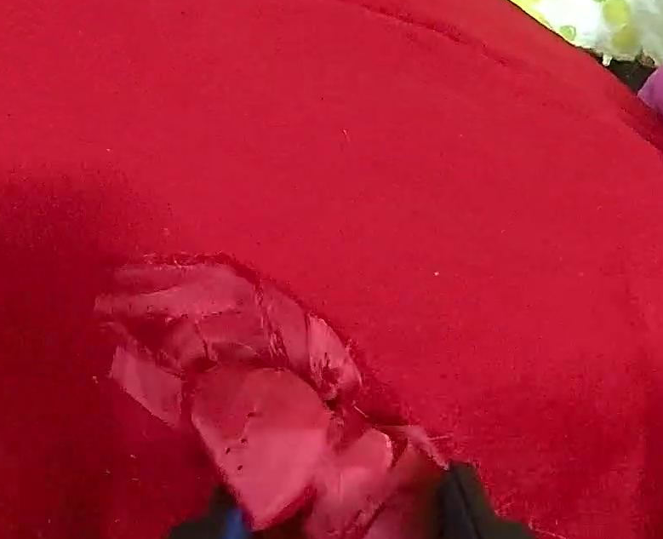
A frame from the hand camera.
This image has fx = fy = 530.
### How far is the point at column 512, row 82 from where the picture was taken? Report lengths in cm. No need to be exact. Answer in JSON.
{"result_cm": 33}

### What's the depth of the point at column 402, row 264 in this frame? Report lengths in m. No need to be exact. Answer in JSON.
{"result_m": 0.18}

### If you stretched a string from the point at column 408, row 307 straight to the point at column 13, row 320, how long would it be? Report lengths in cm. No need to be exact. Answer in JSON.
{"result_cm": 12}

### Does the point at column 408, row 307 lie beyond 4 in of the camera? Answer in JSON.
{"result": true}

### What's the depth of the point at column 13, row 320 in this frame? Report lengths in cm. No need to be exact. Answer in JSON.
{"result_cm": 12}

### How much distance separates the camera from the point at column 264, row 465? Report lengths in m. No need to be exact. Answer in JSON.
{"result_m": 0.10}

